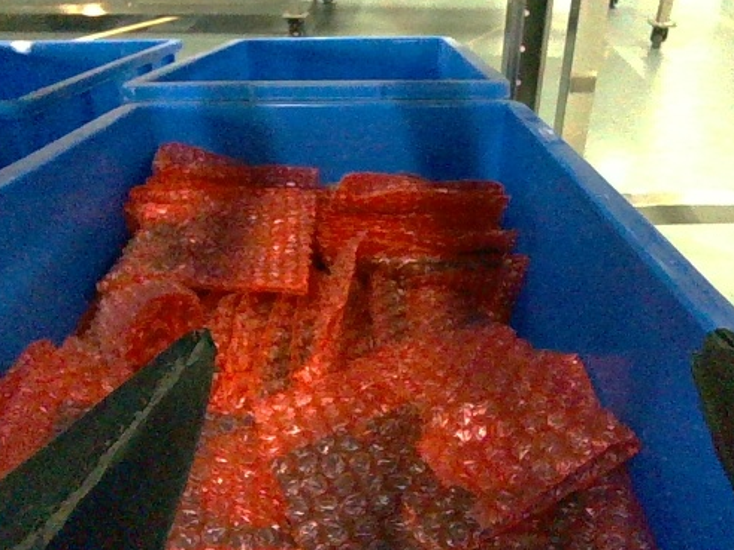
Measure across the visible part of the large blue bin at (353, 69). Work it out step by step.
Actual span: about 35.1 cm
Edges: (160, 69), (493, 69)
Span in the image = 493 - 160 = 333 px
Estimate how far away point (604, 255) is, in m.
0.287
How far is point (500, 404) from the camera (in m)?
0.255
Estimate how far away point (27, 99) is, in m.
0.546
